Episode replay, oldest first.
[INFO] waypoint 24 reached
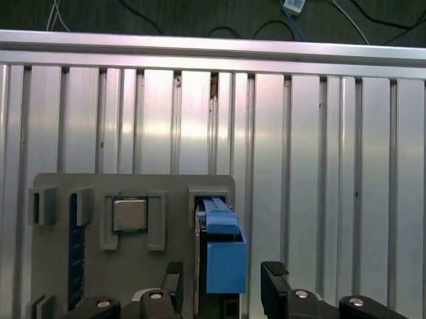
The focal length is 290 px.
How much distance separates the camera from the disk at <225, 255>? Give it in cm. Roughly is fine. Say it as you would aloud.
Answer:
fifteen centimetres
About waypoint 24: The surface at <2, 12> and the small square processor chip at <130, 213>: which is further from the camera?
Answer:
the surface at <2, 12>
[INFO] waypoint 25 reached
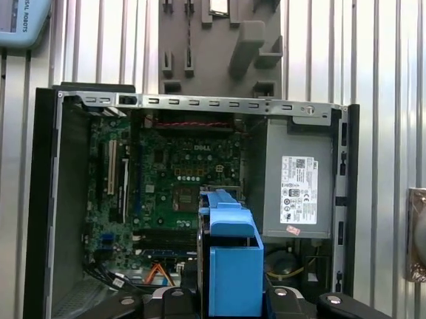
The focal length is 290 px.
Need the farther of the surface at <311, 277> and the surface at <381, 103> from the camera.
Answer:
the surface at <381, 103>
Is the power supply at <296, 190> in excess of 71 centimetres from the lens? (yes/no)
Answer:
no
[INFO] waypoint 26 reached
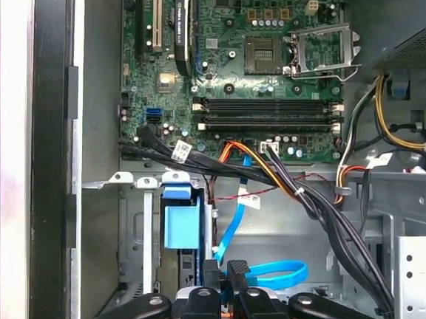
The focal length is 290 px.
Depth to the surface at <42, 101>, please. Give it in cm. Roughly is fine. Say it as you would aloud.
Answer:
sixteen centimetres
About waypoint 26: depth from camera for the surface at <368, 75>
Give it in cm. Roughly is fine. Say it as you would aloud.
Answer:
thirty-two centimetres
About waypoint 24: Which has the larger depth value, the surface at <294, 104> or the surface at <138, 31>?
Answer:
the surface at <138, 31>
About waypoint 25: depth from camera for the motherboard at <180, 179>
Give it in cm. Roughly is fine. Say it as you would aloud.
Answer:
forty-seven centimetres
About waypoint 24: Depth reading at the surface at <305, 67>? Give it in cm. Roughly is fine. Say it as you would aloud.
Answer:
thirty-two centimetres
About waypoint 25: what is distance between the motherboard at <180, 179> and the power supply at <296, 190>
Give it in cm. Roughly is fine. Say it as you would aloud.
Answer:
twenty centimetres
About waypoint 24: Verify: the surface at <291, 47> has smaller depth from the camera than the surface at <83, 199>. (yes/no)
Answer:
no
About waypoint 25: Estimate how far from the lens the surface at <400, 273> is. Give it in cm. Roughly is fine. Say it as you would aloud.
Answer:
fifty-one centimetres
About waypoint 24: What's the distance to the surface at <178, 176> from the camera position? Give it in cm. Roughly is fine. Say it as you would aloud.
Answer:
thirty centimetres
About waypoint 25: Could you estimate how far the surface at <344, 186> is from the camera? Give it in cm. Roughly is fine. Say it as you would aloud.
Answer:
thirty-three centimetres
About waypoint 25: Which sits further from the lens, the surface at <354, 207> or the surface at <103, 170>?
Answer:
the surface at <103, 170>
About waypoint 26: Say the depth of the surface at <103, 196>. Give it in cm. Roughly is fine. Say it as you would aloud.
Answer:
twenty-eight centimetres
